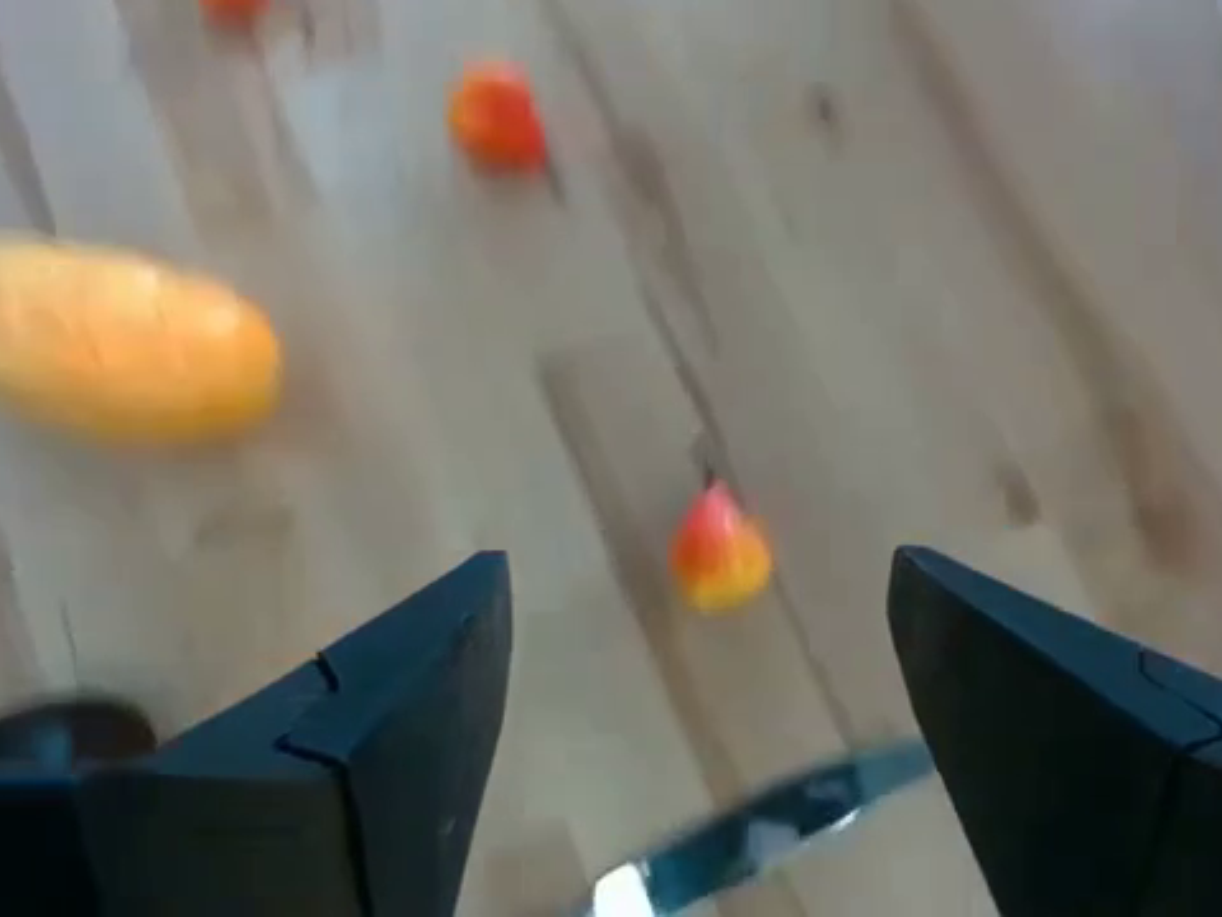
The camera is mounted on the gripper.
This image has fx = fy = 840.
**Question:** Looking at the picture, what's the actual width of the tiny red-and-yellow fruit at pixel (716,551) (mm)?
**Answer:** 29 millimeters

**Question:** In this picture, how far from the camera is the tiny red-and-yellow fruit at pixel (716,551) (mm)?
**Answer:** 234 millimeters

